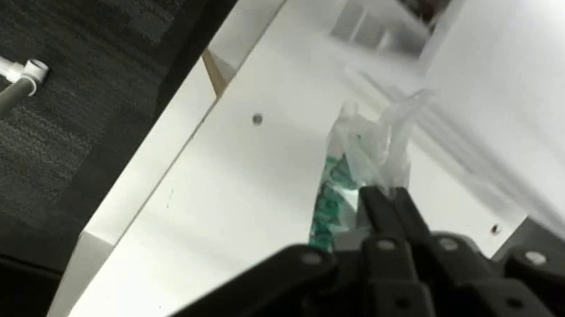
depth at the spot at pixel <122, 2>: 43.1 in
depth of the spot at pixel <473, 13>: 9.0 in
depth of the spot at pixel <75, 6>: 42.6 in
